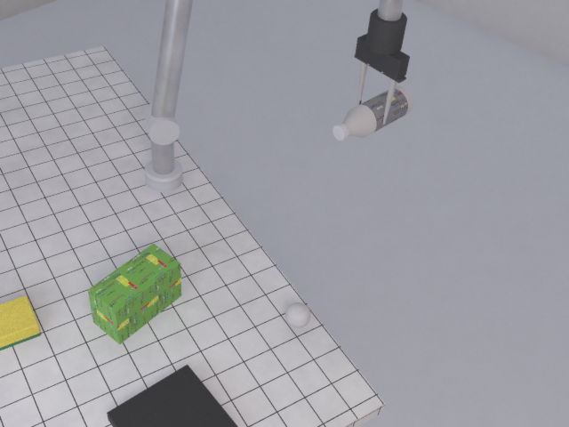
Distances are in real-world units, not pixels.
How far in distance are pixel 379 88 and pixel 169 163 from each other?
6.957 feet

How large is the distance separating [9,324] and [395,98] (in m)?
0.805

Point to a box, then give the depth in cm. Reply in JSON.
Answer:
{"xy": [135, 293], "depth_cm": 99.2}

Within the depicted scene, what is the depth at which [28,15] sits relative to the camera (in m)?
3.386

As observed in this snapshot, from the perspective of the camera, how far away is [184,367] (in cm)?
97.8

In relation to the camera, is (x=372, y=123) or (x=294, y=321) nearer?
(x=294, y=321)

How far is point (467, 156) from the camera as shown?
113.38 inches

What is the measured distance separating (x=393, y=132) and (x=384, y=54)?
1.777 m

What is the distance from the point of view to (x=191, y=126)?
2.855 meters

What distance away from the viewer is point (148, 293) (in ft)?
3.320

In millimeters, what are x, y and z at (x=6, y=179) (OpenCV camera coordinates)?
(-513, -63, 1256)

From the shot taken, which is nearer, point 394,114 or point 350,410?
point 350,410

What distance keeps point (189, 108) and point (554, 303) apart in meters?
1.653

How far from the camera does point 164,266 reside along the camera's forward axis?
3.392 feet

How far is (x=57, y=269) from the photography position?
1115 millimetres

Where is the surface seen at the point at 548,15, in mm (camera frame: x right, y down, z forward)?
(1329, -998, 3434)

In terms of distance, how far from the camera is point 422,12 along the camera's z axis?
12.418 ft

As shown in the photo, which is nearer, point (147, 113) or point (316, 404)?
point (316, 404)
